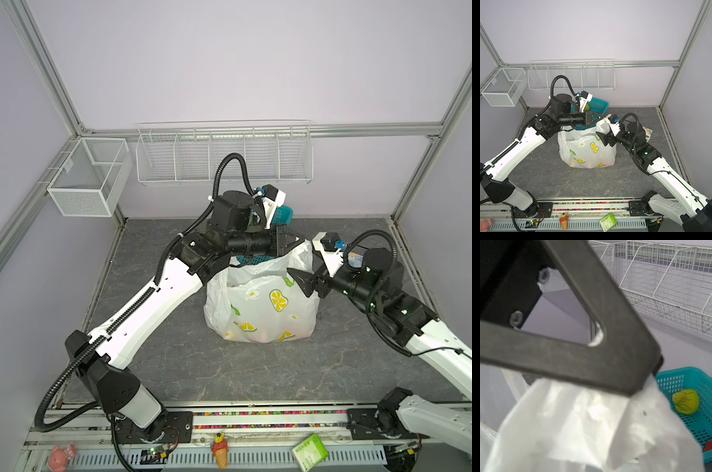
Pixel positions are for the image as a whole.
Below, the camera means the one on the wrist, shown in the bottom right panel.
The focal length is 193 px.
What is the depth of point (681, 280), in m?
0.528
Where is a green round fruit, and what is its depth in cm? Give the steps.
Position in the image: (686, 400)
Endpoints: (683, 389), (691, 415)
Span in pixels = √((691 − 683)² + (415 − 389)²) = 27 px
True span ≈ 7.4 cm
Depth = focal length × true span ÷ span in pixels = 193 × 7.4 ÷ 27 = 52.9 cm
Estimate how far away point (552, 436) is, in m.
0.055
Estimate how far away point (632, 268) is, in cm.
63.5
